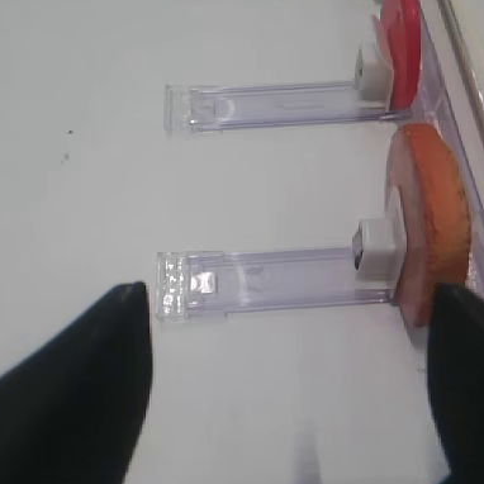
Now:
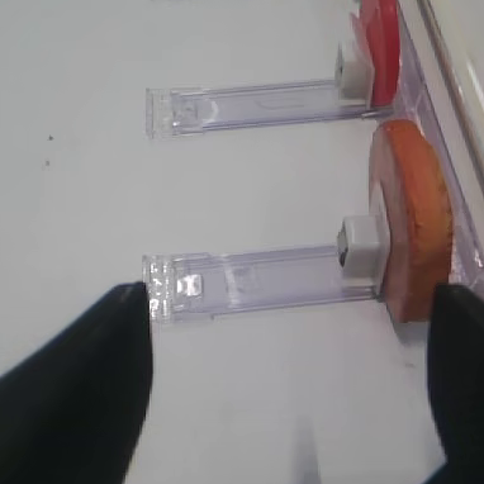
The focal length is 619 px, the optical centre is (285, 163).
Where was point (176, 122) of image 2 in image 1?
[194, 119]
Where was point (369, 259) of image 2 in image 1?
[384, 262]
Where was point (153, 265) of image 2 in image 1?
[168, 261]
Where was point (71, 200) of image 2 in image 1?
[89, 194]
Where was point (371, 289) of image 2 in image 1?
[385, 292]
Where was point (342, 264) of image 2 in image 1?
[357, 266]
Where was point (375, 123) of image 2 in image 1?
[394, 126]
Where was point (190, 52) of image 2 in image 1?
[210, 50]
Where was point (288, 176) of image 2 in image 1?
[304, 177]
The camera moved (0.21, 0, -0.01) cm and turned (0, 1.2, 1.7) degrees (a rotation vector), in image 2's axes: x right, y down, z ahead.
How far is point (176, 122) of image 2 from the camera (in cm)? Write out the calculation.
In image 1: (194, 119)
Lens distortion: small
With the camera's turn undone = (194, 119) rotated by (0, -1.2, -1.7) degrees = (179, 122)
Shift in x = 179 − 176 = 3 px, too small to triangulate
Estimated depth ≈ 40.6 cm
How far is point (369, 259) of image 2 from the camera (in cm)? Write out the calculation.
In image 1: (384, 262)
Lens distortion: small
With the camera's turn undone = (384, 262) rotated by (0, -1.2, -1.7) degrees = (374, 259)
Shift in x = 374 − 369 = 5 px, too small to triangulate
Estimated depth ≈ 31.2 cm
